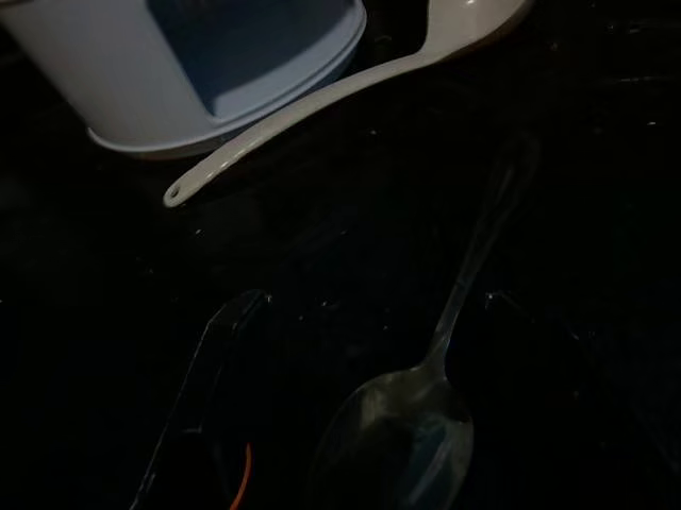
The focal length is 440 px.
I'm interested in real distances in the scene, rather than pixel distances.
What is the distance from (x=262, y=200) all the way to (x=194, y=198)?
0.148 ft

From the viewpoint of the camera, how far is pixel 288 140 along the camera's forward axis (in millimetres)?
247

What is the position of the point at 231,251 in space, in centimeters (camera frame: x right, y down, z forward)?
(-5.2, -0.1, 20.0)

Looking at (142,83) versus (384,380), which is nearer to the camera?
(384,380)

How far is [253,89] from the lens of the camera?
0.874 feet

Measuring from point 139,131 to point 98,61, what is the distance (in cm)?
4.0

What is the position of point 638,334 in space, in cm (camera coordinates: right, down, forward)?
(8.6, 2.3, 12.5)

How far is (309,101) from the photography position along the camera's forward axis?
0.237m

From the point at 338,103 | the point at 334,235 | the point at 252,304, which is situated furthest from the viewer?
the point at 338,103

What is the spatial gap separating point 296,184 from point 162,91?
3.54 inches

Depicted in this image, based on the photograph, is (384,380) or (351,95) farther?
(351,95)

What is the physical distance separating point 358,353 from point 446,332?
0.098 ft

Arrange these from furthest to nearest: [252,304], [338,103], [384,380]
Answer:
1. [338,103]
2. [384,380]
3. [252,304]

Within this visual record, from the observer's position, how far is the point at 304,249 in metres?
0.186

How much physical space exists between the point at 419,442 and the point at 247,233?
0.123 meters

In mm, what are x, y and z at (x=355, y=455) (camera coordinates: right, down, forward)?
(3, 53, 114)

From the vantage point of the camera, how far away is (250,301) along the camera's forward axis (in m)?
0.093

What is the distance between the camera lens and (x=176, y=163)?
0.264 metres

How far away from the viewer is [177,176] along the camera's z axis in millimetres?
253

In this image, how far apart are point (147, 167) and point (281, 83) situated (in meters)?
0.099

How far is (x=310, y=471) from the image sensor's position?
11.6 centimetres

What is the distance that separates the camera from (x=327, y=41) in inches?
11.01

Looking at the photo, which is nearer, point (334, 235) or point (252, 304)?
point (252, 304)
